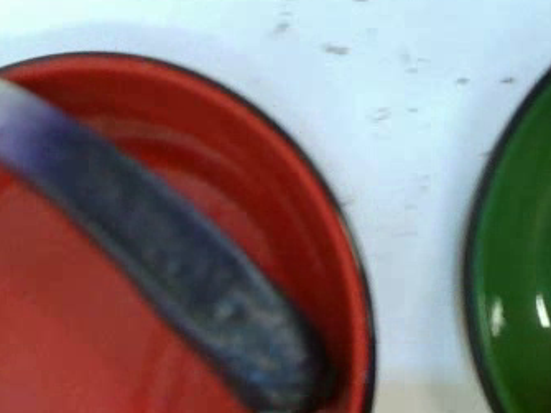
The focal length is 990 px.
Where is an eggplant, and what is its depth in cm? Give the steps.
Location: (155, 257)
Edge pixels: (109, 257), (174, 189)
Size in pixels = √((174 - 109)² + (257 - 189)²) = 94 px
Actual size ≈ 3.5 cm
Depth = focal length × actual size / size in pixels = 990 × 3.5 / 94 = 36.9 cm
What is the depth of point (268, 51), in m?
0.42
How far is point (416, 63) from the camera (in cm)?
40.0
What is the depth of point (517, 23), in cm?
39.4
